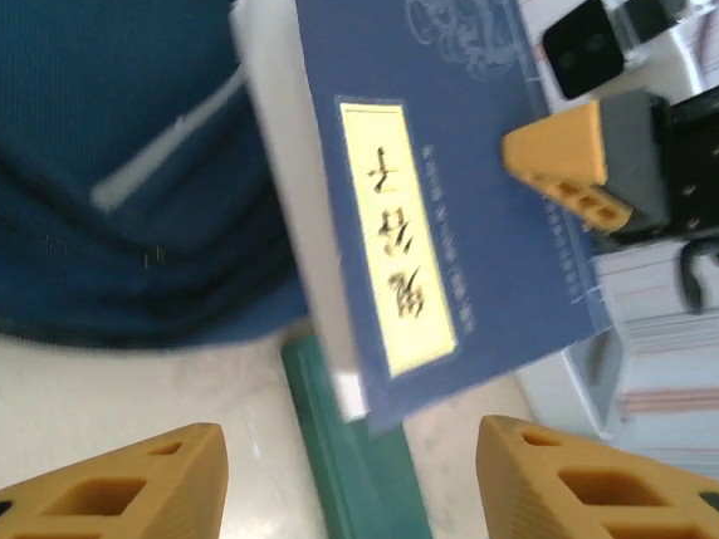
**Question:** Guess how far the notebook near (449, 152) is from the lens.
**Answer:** 18.7 centimeters

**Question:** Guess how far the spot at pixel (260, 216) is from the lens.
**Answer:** 25.6 centimeters

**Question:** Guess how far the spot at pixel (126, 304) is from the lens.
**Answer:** 21.5 centimeters

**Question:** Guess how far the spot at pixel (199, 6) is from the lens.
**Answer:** 24.6 centimeters

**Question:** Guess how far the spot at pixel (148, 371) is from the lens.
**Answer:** 25.3 centimeters

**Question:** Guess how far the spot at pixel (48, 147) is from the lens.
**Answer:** 18.6 centimeters

